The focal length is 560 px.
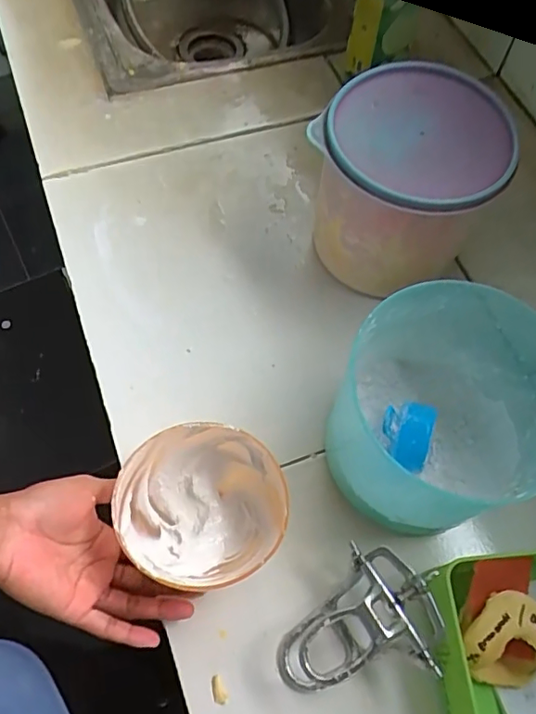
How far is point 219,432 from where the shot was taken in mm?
426

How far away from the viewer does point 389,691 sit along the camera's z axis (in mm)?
417

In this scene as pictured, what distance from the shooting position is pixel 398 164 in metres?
0.482

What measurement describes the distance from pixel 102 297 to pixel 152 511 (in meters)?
0.230

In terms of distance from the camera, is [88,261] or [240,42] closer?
[88,261]

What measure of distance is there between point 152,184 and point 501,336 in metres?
0.412

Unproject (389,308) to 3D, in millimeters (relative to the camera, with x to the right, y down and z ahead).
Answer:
(91, -37, 418)

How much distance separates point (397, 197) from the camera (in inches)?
18.06

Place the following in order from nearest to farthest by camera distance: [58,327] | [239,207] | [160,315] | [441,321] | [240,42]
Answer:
[441,321] → [160,315] → [239,207] → [240,42] → [58,327]

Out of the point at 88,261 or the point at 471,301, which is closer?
the point at 471,301

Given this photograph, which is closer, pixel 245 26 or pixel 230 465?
pixel 230 465

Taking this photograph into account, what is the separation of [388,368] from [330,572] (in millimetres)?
181

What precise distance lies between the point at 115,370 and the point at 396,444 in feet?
0.867

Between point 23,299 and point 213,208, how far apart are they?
1.047m

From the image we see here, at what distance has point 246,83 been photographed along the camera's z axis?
739mm

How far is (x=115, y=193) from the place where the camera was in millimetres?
625

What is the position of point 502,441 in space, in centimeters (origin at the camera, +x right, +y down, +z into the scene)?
(19.9, 7.2, 47.4)

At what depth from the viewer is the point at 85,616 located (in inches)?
15.39

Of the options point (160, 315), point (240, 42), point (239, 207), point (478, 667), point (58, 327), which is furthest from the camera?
point (58, 327)

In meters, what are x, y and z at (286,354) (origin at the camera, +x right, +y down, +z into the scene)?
(0.018, -0.002, 0.546)

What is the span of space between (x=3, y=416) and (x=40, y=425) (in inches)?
3.48

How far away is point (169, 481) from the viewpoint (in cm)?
45.5

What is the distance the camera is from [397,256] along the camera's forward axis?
1.702 ft
